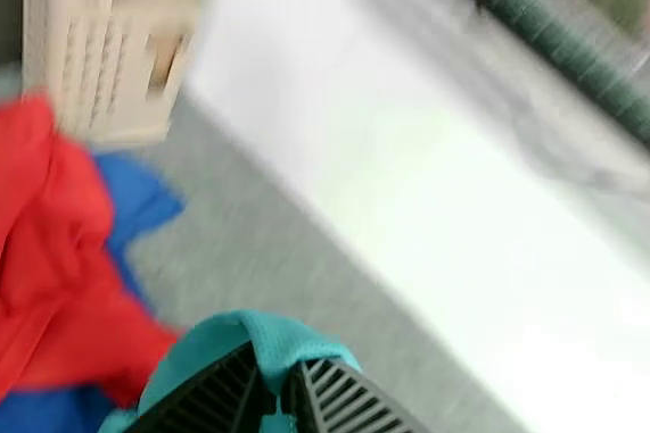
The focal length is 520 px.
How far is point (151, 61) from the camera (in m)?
0.471
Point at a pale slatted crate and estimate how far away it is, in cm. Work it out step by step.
Pixel: (110, 66)
Opposite edges: (22, 72), (184, 72)
Size in the image = 184 − 22 = 162 px
True size ≈ 14.2 cm
Distance = focal length × true size ÷ size in the image = 520 × 14.2 ÷ 162 = 45.6 cm
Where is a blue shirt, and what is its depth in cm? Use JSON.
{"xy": [139, 202], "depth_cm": 48.5}
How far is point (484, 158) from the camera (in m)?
0.475
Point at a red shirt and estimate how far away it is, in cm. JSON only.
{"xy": [19, 259], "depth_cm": 36.7}
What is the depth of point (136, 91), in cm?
48.8
